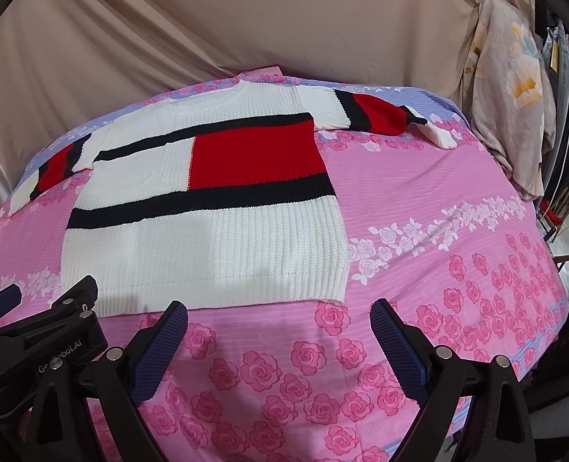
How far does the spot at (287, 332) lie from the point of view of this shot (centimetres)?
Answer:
23.9 centimetres.
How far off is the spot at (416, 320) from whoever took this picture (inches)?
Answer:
9.5 inches.
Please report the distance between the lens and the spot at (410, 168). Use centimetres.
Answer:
39.3 centimetres.
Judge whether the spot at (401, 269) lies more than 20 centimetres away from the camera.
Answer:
Yes.
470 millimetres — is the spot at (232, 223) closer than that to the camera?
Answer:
Yes.
